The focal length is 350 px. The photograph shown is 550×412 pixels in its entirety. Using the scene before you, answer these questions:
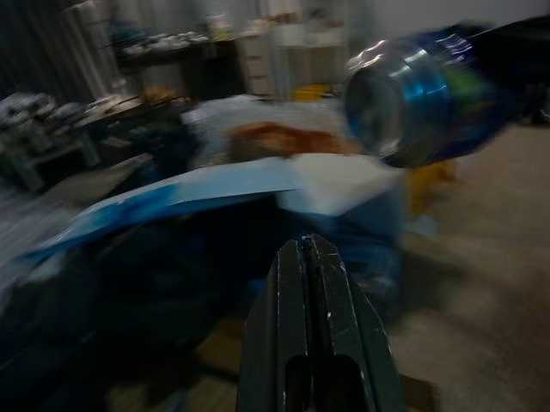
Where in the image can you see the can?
(430,89)

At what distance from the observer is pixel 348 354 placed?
63 mm

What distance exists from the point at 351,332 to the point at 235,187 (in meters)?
0.15

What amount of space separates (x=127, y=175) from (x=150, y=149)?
49 millimetres

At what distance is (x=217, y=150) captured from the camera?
41.9cm

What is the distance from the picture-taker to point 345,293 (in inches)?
2.96

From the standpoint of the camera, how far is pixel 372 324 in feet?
0.23

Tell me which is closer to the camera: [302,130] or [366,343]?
[366,343]

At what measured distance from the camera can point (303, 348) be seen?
65 millimetres

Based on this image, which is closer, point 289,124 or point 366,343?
point 366,343

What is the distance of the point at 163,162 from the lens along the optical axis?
40.0 centimetres

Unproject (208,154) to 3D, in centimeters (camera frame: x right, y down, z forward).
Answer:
(-8.7, -6.1, 42.9)

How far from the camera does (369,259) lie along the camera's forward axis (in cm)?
26.7

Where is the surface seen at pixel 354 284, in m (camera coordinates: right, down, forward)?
(0.017, 0.019, 0.082)

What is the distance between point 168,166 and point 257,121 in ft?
0.38

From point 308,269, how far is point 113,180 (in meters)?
0.33

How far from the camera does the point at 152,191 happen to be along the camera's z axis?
21.7cm
